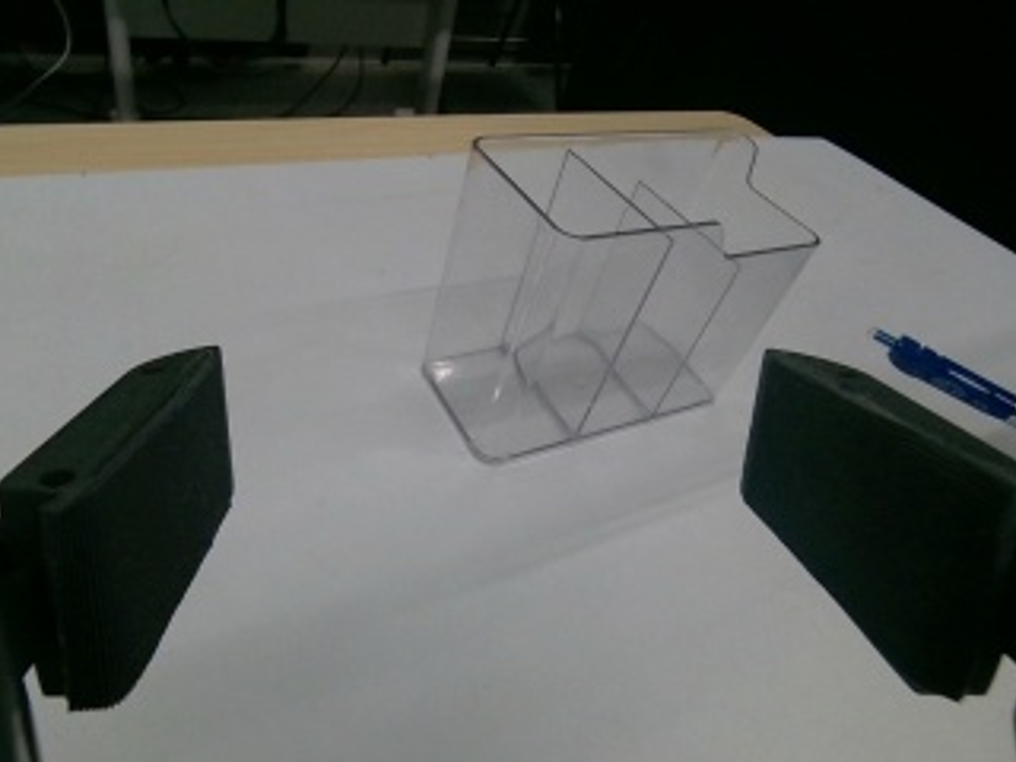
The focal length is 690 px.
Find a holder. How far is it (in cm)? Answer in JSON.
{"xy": [630, 258], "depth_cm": 20.7}
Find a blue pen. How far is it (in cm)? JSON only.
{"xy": [912, 357], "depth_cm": 29.7}
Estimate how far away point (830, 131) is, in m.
0.947
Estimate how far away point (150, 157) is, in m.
0.405
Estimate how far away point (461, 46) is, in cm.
229.7
